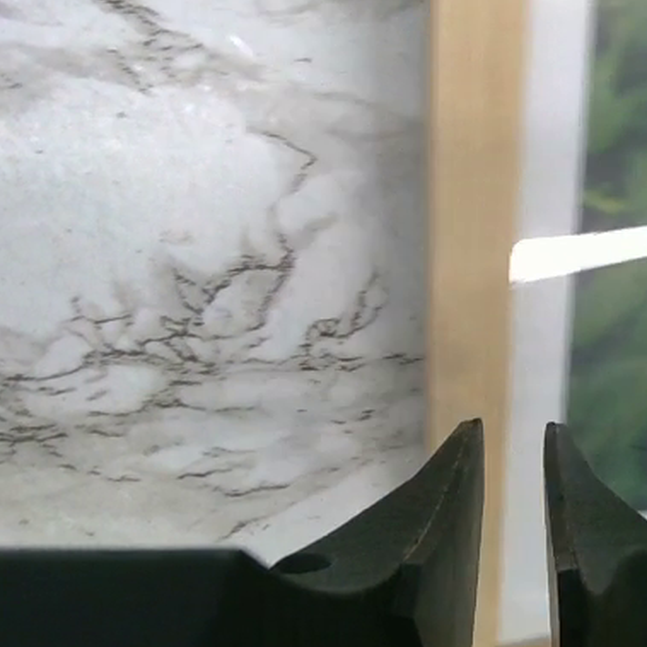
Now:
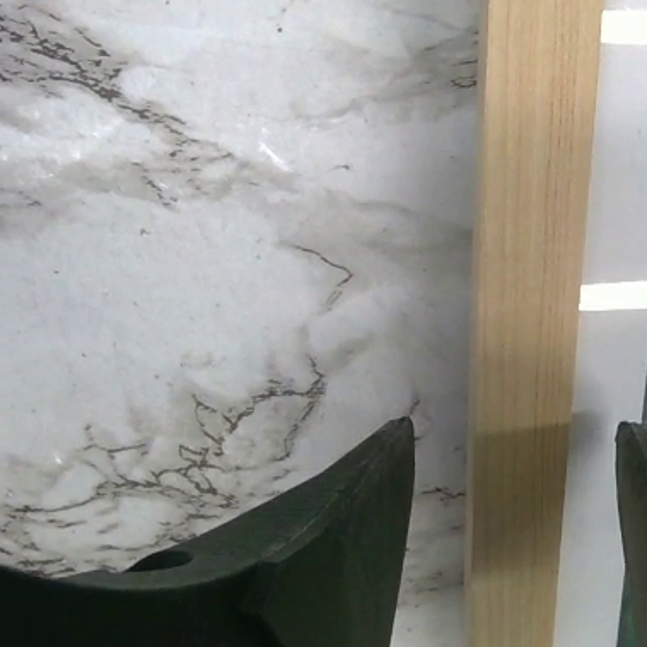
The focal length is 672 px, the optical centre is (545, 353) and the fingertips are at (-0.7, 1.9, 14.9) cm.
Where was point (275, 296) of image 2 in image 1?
[246, 177]
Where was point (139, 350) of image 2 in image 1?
[120, 227]
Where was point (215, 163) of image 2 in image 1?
[187, 52]
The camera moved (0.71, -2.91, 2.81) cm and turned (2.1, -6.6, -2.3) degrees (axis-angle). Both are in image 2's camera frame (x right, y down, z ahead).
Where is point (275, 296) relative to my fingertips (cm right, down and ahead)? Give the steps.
Match in image 1: (246, 177)
Lens distortion: small
With the camera's turn undone = (246, 177) rotated by (-2.1, 6.6, 2.3) degrees = (343, 200)
Shift in y = 200 − 296 = -96 px
Pixels from centre = 200 − 353 = -153 px
Depth = (focal length × move down − pixels from centre × move ahead) ÷ shift = (672 × (-2.91) − (-153) × 2.81) ÷ (-96) = (-1955.52 − (-429.93)) ÷ (-96) = -1525.59 ÷ (-96) = 15.9 cm
Right of the camera = (x − centre x) × depth ÷ focal length = (275 − 545) × 15.9 ÷ 672 = -6.4 cm
Down from the camera = (y − centre y) × depth ÷ focal length = (296 − 353) × 15.9 ÷ 672 = -1.3 cm
Offset = (right, down, depth) − fingertips = (-6.4, -1.3, 15.9) − (-0.7, 1.9, 14.9) = (-5.7, -3.2, 1.0) cm
Would the fingertips close on that exact spot? no
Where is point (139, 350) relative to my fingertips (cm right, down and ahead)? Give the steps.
Match in image 1: (120, 227)
Lens distortion: small
With the camera's turn undone = (120, 227) rotated by (-2.1, 6.6, 2.3) degrees = (228, 245)
Shift in y = 245 − 350 = -105 px
Pixels from centre = 245 − 353 = -108 px
Depth = (focal length × move down − pixels from centre × move ahead) ÷ shift = (672 × (-2.91) − (-108) × 2.81) ÷ (-105) = (-1955.52 − (-303.48)) ÷ (-105) = -1652.04 ÷ (-105) = 15.7 cm
Right of the camera ≈ -9.6 cm
Down from the camera ≈ -0.1 cm
Offset = (right, down, depth) − fingertips = (-9.6, -0.1, 15.7) − (-0.7, 1.9, 14.9) = (-8.9, -2.0, 0.8) cm
Would the fingertips close on that exact spot? no
